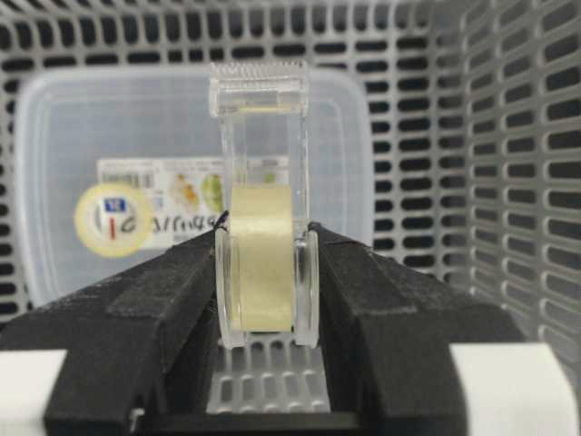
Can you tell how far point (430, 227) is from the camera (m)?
0.436
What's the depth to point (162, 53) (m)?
0.385
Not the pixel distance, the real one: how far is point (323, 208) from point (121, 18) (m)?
0.182
